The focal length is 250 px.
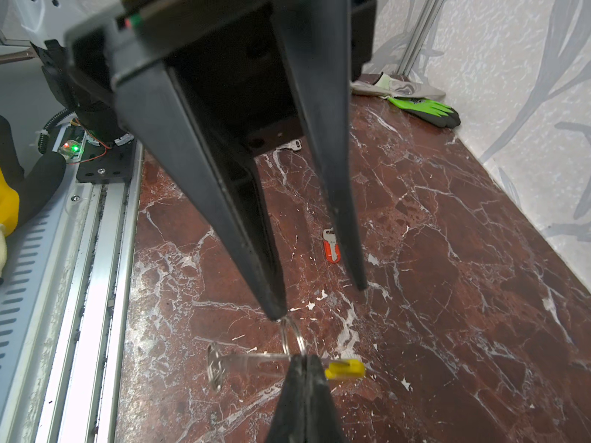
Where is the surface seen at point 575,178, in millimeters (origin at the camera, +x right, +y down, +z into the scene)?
(519, -75, 448)

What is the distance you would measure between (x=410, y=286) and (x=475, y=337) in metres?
0.104

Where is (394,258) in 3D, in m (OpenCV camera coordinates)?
(0.158, 0.057, 0.394)

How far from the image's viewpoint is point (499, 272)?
0.410 m

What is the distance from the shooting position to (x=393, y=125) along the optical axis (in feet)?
1.994

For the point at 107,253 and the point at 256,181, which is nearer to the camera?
the point at 256,181

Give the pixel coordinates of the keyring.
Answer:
[344,370]

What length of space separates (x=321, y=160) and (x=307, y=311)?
0.289 meters

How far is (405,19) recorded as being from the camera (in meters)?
0.706

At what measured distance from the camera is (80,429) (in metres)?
0.238

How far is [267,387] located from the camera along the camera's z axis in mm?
276

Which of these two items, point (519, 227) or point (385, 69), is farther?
point (385, 69)

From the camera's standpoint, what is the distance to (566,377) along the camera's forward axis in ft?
1.083

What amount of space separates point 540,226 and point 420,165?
26.8 cm

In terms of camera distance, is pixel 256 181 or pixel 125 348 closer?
pixel 256 181

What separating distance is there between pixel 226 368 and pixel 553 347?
457mm

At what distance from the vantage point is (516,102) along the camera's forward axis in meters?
0.527

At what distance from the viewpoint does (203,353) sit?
0.940 feet
